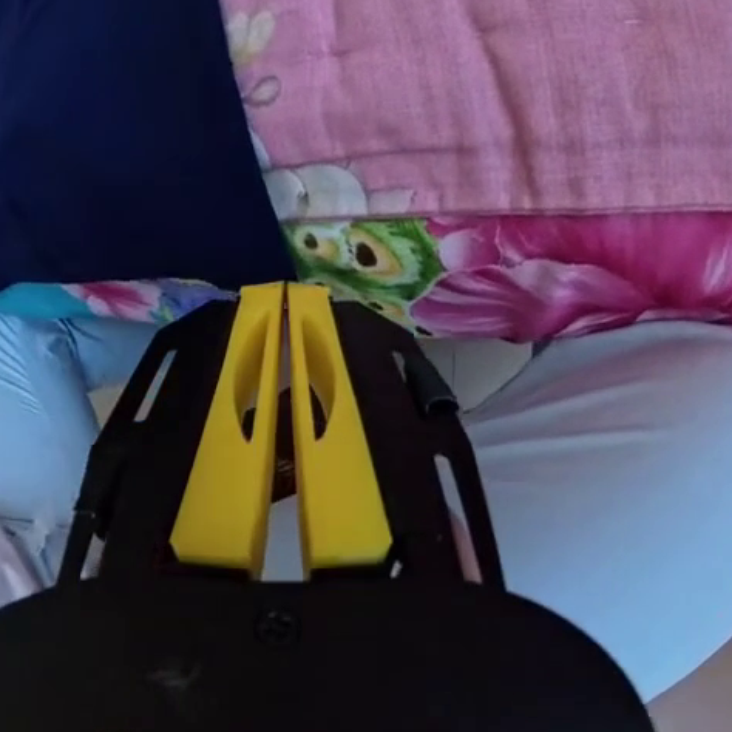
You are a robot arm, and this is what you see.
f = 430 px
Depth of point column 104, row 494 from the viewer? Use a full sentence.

The distance between the lens and point column 104, row 494 is 6.4 cm.

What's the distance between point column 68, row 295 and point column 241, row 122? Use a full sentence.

Taking depth into account, point column 68, row 295 and point column 241, row 122 are 28.7 cm apart.

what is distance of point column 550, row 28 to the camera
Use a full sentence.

Seen from the camera, point column 550, row 28 lies at a depth of 10.8 cm.

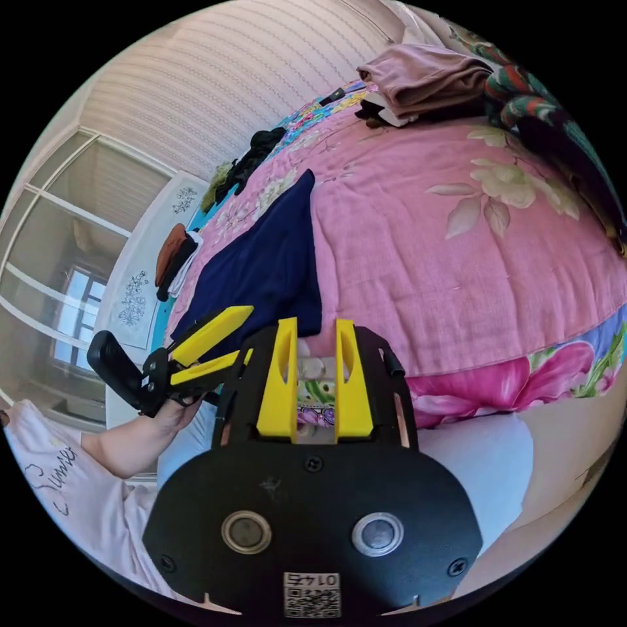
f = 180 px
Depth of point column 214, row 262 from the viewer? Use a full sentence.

The distance between the lens and point column 214, row 262 is 44.9 cm.

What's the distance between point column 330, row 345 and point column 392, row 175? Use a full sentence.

Taking depth into account, point column 330, row 345 and point column 392, row 175 are 22.4 cm apart.

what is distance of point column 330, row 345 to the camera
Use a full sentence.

Seen from the camera, point column 330, row 345 lies at a depth of 17.7 cm.

